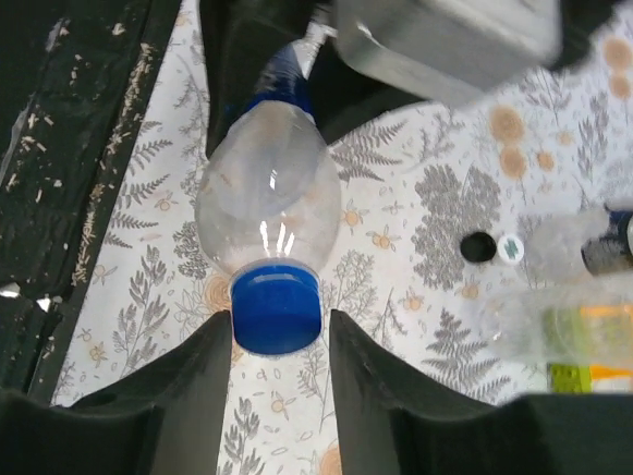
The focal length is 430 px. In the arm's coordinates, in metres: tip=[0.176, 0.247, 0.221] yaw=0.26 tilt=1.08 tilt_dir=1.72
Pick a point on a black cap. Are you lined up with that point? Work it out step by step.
Black cap: at (478, 247)
Where the gripper would land if lowered vertically: (280, 321)
Offset right in the picture ≈ 0.226 m
Offset up in the picture ≈ 0.084 m
Picture right, in the arm's axes = (cos(yaw), sin(yaw)) = (cos(0.26), sin(0.26)) = (0.966, 0.257)
Picture up, in the arm's axes = (-sin(yaw), cos(yaw)) = (-0.257, 0.966)
Move = offset right * picture right + offset up * picture up = 0.226 * (0.966, 0.257) + 0.084 * (-0.257, 0.966) = (0.197, 0.139) m
New position = tip + move = (0.176, 0.247) + (0.197, 0.139) = (0.373, 0.386) m
Length of the move = sqrt(0.197^2 + 0.139^2) = 0.241 m
Lined up (within 0.02 m)? 0.241 >= 0.02, so no
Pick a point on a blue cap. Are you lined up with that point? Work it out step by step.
Blue cap: at (276, 302)
Where the gripper would land if lowered vertically: (280, 321)
Offset right in the picture ≈ -0.005 m
Offset up in the picture ≈ 0.003 m
Picture right, in the arm's axes = (cos(yaw), sin(yaw)) = (cos(0.26), sin(0.26)) = (0.966, 0.257)
Picture up, in the arm's axes = (-sin(yaw), cos(yaw)) = (-0.257, 0.966)
Move = offset right * picture right + offset up * picture up = -0.005 * (0.966, 0.257) + 0.003 * (-0.257, 0.966) = (-0.006, 0.002) m
New position = tip + move = (0.176, 0.247) + (-0.006, 0.002) = (0.170, 0.249) m
Length of the move = sqrt((-0.006)^2 + 0.002^2) = 0.006 m
Lined up (within 0.02 m)? 0.006 < 0.02, so yes
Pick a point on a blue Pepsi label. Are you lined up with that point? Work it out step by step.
Blue Pepsi label: at (282, 82)
Where the gripper would land if lowered vertically: (280, 321)
Offset right in the picture ≈ 0.005 m
Offset up in the picture ≈ 0.108 m
Picture right, in the arm's axes = (cos(yaw), sin(yaw)) = (cos(0.26), sin(0.26)) = (0.966, 0.257)
Picture up, in the arm's axes = (-sin(yaw), cos(yaw)) = (-0.257, 0.966)
Move = offset right * picture right + offset up * picture up = 0.005 * (0.966, 0.257) + 0.108 * (-0.257, 0.966) = (-0.023, 0.106) m
New position = tip + move = (0.176, 0.247) + (-0.023, 0.106) = (0.153, 0.353) m
Length of the move = sqrt((-0.023)^2 + 0.106^2) = 0.108 m
Lined up (within 0.02 m)? 0.108 >= 0.02, so no
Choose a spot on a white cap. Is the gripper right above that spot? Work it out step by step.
White cap: at (510, 245)
Where the gripper would land if lowered vertically: (280, 321)
Offset right in the picture ≈ 0.255 m
Offset up in the picture ≈ 0.085 m
Picture right, in the arm's axes = (cos(yaw), sin(yaw)) = (cos(0.26), sin(0.26)) = (0.966, 0.257)
Picture up, in the arm's axes = (-sin(yaw), cos(yaw)) = (-0.257, 0.966)
Move = offset right * picture right + offset up * picture up = 0.255 * (0.966, 0.257) + 0.085 * (-0.257, 0.966) = (0.224, 0.148) m
New position = tip + move = (0.176, 0.247) + (0.224, 0.148) = (0.400, 0.395) m
Length of the move = sqrt(0.224^2 + 0.148^2) = 0.268 m
Lined up (within 0.02 m)? 0.268 >= 0.02, so no
